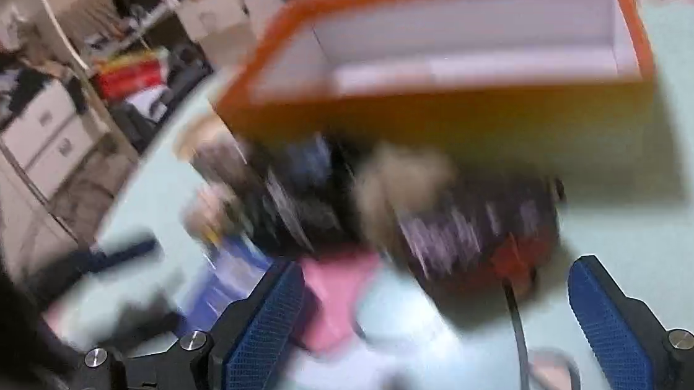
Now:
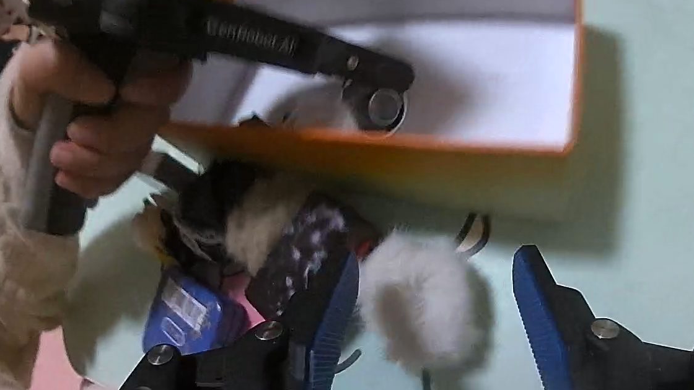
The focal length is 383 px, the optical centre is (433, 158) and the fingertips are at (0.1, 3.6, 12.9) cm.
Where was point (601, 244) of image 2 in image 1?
[665, 197]
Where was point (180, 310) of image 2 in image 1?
[233, 280]
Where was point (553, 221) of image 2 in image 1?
[627, 171]
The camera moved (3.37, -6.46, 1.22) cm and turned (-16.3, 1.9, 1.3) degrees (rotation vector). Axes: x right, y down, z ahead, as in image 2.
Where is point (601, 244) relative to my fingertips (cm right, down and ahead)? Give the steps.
In image 1: (665, 197)
Lens distortion: large, but it mostly cancels out here
Corrected for the turn = (665, 197) rotated by (16.3, -1.9, -1.3) degrees = (651, 82)
Disparity in y = 82 - 244 = -162 px
Pixels from centre = 82 - 158 = -76 px
Depth = (focal length · move down - pixels from centre · move ahead) / disparity = (383 · (-6.46) - (-76) · 1.22) / (-162) = (-2474.18 - (-92.72)) / (-162) = -2381.46 / (-162) = 14.7 cm
Right of the camera ≈ 7.1 cm
Down from the camera ≈ 3.6 cm
Offset = (right, down, depth) - fingertips = (7.1, 3.6, 14.7) - (0.1, 3.6, 12.9) = (7.0, 0.0, 1.8) cm
Would the fingertips close on that exact spot? no
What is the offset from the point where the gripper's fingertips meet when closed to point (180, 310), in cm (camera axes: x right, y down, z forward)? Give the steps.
In image 1: (233, 280)
Lens distortion: too large to triangulate
Depth by eye ≈ 15.9 cm
Right of the camera ≈ -13.5 cm
Down from the camera ≈ 8.1 cm
Offset = (right, down, depth) - fingertips = (-13.5, 8.1, 15.9) - (0.1, 3.6, 12.9) = (-13.6, 4.5, 3.0) cm
Would the fingertips close on that exact spot? no
